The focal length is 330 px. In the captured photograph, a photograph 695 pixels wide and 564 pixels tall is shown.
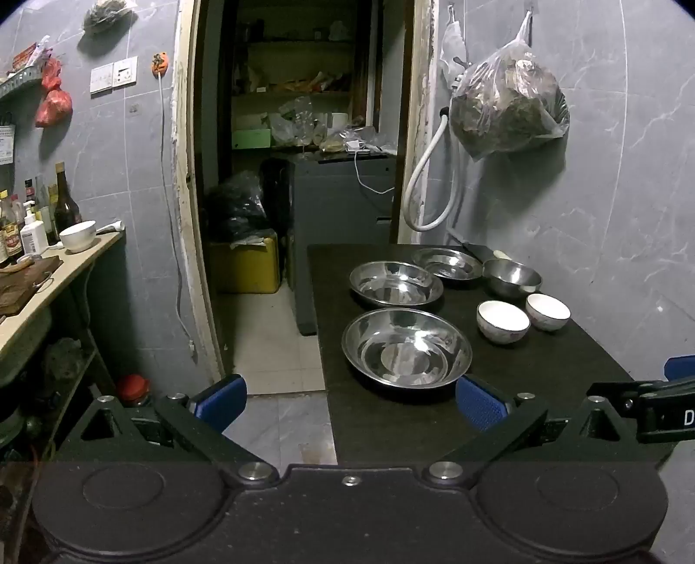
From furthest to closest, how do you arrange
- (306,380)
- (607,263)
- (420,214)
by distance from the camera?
(306,380) → (420,214) → (607,263)

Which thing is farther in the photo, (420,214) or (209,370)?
(209,370)

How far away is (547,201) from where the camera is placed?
23.07 inches

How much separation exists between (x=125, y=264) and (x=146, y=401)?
1.663 feet

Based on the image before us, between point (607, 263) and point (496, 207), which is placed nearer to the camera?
point (607, 263)

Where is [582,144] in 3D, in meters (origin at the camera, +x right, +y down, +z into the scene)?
(0.438, -0.294, 0.451)

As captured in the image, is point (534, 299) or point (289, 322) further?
point (289, 322)

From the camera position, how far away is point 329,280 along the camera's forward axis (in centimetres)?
60.8

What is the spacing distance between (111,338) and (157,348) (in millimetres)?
208

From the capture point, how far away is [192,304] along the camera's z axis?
3.402ft

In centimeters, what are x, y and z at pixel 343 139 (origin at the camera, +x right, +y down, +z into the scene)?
(-3.8, -75.0, 141.2)

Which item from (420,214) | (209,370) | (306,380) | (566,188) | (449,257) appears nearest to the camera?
(566,188)

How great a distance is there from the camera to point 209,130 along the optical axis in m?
1.730

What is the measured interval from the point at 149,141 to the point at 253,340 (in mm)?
1114

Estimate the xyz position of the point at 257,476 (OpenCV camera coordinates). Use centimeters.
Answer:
(-1.9, 3.6, 5.7)

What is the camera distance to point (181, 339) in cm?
108.8

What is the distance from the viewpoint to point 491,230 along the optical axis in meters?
0.813

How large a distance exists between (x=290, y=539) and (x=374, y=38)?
7.622 feet

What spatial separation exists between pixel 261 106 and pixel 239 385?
220.7cm

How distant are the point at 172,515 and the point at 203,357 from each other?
4.098 ft

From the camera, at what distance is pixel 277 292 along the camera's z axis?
2.030 meters

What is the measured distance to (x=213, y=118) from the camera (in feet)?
5.671

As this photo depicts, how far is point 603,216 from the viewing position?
0.437 m
